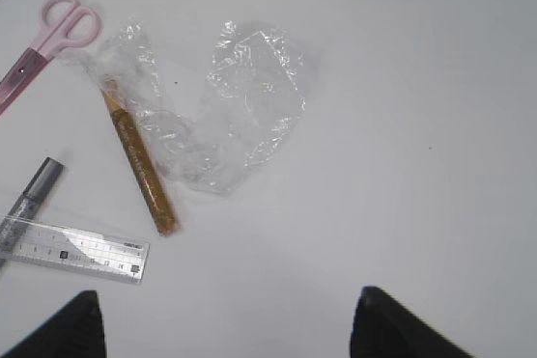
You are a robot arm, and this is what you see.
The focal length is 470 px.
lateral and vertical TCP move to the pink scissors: Left: 129 millimeters and up: 36 millimeters
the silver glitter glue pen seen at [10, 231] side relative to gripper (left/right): Left
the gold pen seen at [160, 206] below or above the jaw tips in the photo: Above
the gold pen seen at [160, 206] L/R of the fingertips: Left
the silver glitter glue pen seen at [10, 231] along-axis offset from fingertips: 200 millimeters
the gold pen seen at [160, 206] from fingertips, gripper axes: Left: 41 millimeters, down: 64 millimeters and forward: 198 millimeters
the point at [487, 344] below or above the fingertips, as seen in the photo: Below
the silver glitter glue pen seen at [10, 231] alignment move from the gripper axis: Left: 147 millimeters and down: 83 millimeters
